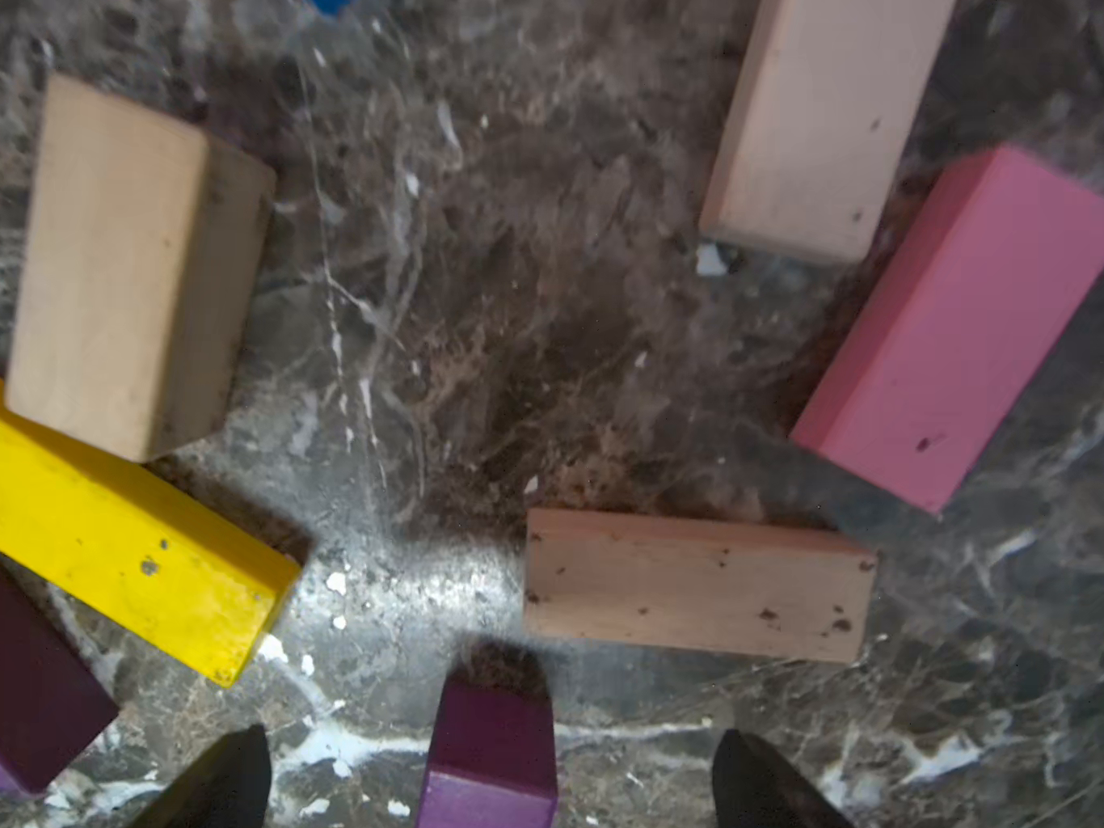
Query: Which side of the yellow bar at <96, 525>, right or left in the camera view, faces away from the small purple cube at <485, 784>?
Result: left
Query: Tap the yellow bar at <96, 525> on its left side, camera view. Does the yellow bar at <96, 525> end up farther or closer, relative to the small purple cube at <485, 784>?
Result: closer
